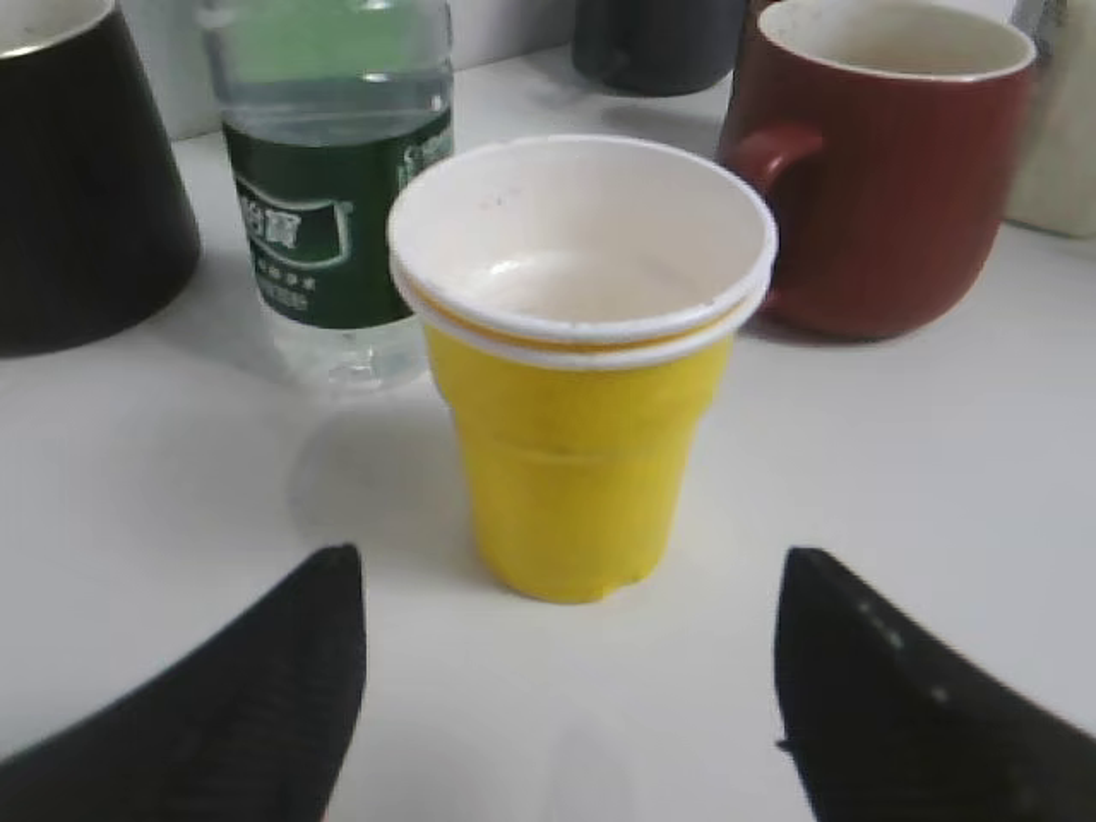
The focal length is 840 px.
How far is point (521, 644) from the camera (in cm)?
17.5
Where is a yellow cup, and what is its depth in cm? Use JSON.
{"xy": [574, 360], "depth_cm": 12.9}
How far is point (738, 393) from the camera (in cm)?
24.1
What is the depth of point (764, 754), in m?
0.158
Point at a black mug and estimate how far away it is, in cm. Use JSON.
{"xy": [77, 172], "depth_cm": 23.8}
